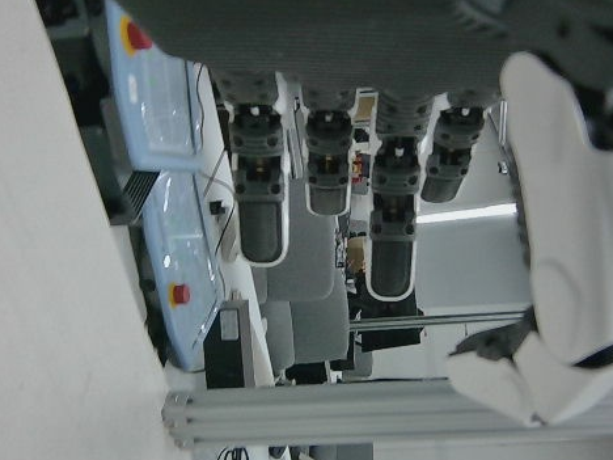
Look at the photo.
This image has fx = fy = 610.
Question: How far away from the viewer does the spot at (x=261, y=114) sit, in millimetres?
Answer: I'd estimate 184 millimetres.

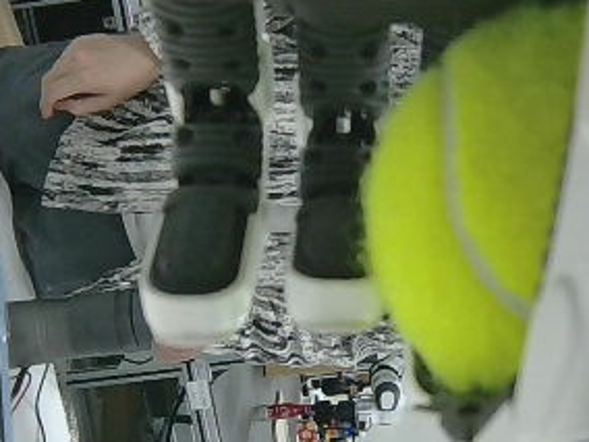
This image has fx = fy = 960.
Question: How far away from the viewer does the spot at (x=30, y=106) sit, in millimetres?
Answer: I'd estimate 1300 millimetres.

